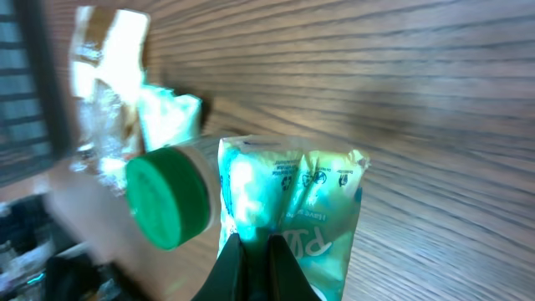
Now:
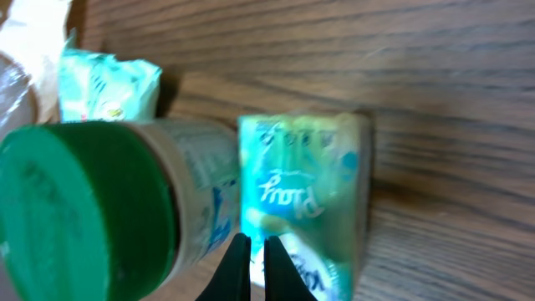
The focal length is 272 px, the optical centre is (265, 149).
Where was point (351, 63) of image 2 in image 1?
[312, 104]
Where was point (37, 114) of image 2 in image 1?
[126, 118]
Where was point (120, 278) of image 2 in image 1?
[184, 227]
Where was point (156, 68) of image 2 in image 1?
[198, 100]
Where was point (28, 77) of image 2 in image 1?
[118, 96]
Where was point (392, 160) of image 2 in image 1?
hidden
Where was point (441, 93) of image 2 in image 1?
[362, 129]
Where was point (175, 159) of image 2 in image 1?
[207, 169]
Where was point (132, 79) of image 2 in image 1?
[183, 107]
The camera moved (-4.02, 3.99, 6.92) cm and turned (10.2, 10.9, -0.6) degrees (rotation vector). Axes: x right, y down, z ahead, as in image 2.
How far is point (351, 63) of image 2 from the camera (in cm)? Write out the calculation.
In image 1: (312, 104)
Lens distortion: small
Corrected for the turn = (312, 104) rotated by (-10.2, -10.9, 0.6) degrees = (260, 153)
Disparity in x = 260 - 351 = -91 px
Pixels from centre = 260 - 265 = -5 px
Depth = (focal length * move right - pixels from centre * move ahead) / disparity = (272 * (-4.02) - (-5) * 6.92) / (-91) = (-1093.44 - (-34.6)) / (-91) = -1058.84 / (-91) = 11.6 cm
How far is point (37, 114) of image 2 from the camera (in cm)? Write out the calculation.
In image 1: (126, 118)
Lens distortion: small
Corrected for the turn = (126, 118) rotated by (-10.2, -10.9, 0.6) degrees = (54, 164)
Disparity in y = 164 - 114 = 50 px
Pixels from centre = 164 - 149 = 15 px
Depth = (focal length * move down - pixels from centre * move ahead) / disparity = (272 * 3.99 - 15 * 6.92) / 50 = (1085.28 - 103.8) / 50 = 981.48 / 50 = 19.6 cm
